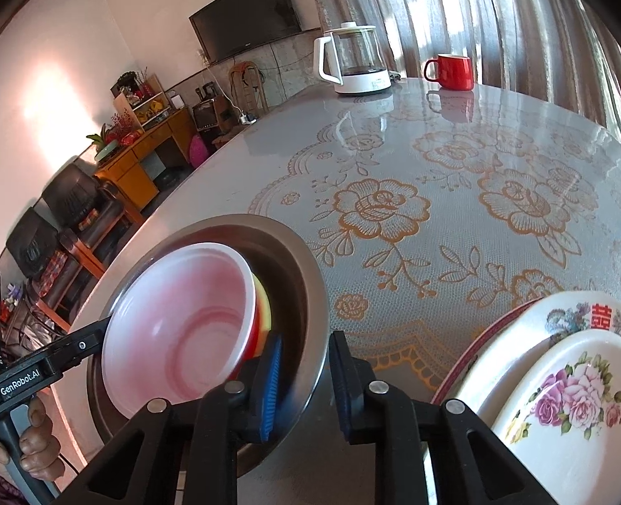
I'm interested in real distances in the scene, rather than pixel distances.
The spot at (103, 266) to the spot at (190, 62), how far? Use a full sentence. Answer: distance from the spot at (103, 266) to the spot at (190, 62) is roughly 84.2 inches
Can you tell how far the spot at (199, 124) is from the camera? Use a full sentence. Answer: Seen from the camera, the spot at (199, 124) lies at a depth of 87.2 inches.
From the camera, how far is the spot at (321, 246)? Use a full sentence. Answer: Measured from the camera, the spot at (321, 246) is 8.1 inches away.
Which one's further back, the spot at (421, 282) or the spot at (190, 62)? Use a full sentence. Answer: When the spot at (421, 282) and the spot at (190, 62) are compared by camera distance, the farther is the spot at (190, 62).
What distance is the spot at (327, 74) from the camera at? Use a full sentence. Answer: The scene depth at the spot at (327, 74) is 18.0 inches.
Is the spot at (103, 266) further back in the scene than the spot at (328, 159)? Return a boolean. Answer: True
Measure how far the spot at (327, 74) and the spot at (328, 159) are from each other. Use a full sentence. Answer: Going straight from the spot at (327, 74) to the spot at (328, 159) covers 12.3 inches.
